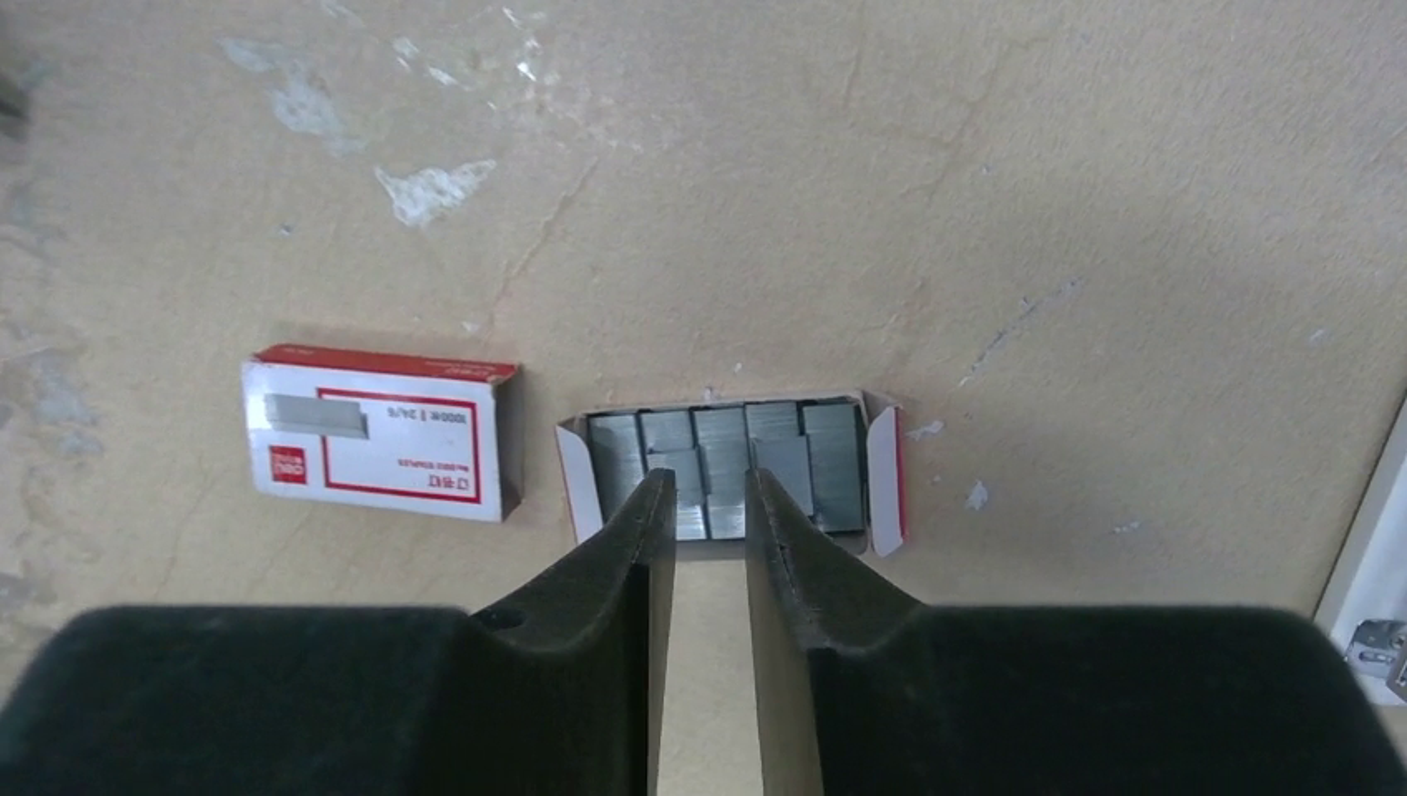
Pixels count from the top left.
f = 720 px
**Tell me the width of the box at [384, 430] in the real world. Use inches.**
Roughly 1.5 in

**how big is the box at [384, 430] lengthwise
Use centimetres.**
Roughly 7.0 cm

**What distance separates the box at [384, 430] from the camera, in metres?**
Roughly 0.180 m

